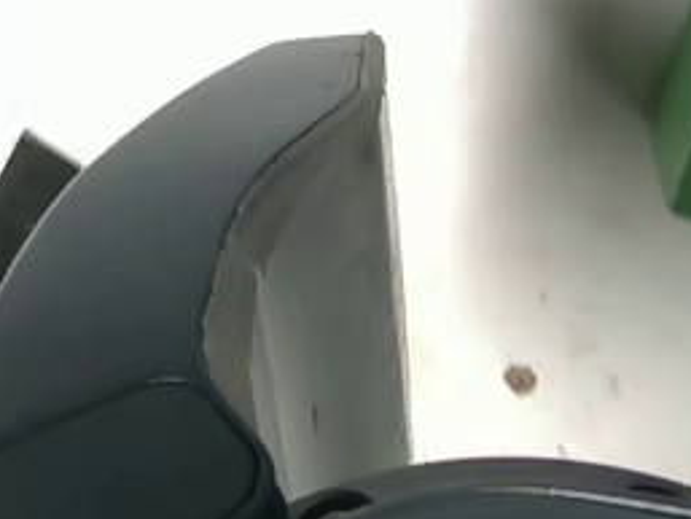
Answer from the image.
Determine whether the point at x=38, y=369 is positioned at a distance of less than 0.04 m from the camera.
No
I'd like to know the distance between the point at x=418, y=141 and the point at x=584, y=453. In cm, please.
9.0 cm
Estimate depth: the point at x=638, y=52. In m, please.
0.209 m
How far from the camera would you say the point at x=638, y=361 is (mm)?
245 mm
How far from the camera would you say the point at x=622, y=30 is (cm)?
20.7 cm
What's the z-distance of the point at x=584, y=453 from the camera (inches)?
10.2 in
